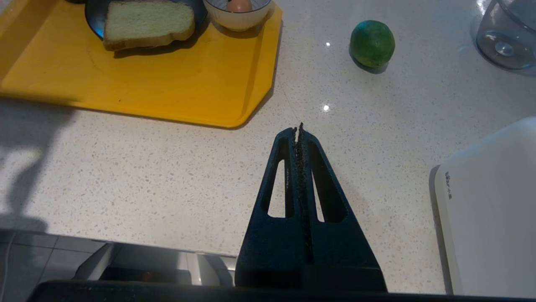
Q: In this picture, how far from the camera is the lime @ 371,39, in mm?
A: 392
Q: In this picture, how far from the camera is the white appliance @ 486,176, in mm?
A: 256
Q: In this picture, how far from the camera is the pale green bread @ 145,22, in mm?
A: 379
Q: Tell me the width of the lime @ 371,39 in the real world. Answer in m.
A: 0.068
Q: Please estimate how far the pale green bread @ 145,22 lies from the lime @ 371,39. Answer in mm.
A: 328
